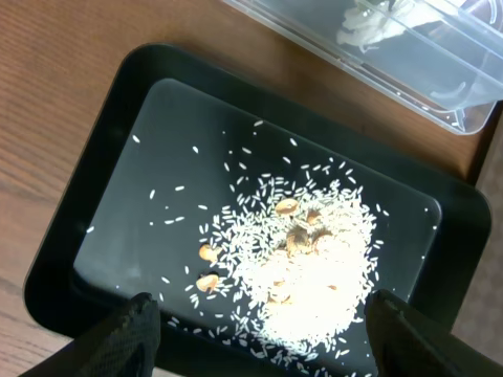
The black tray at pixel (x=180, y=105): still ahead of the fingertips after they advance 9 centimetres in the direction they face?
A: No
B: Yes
B
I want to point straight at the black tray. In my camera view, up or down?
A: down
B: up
B
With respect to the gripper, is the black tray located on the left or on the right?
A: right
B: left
B
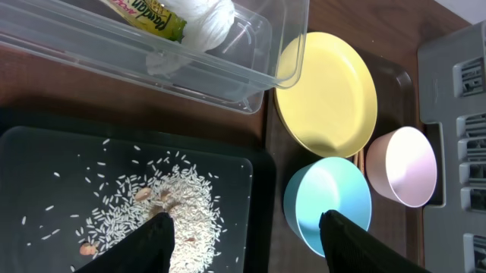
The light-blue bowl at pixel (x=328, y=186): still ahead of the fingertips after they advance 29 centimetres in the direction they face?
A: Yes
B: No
B
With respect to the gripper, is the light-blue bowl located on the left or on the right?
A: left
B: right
B
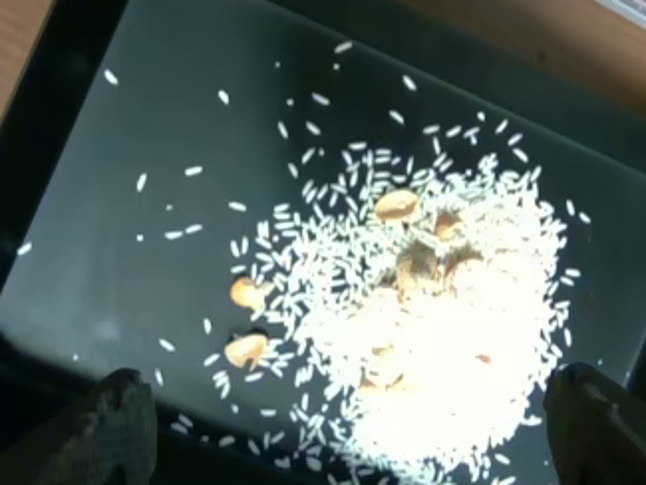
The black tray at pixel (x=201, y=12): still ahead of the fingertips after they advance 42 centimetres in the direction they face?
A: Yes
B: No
B
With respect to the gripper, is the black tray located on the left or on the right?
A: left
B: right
A
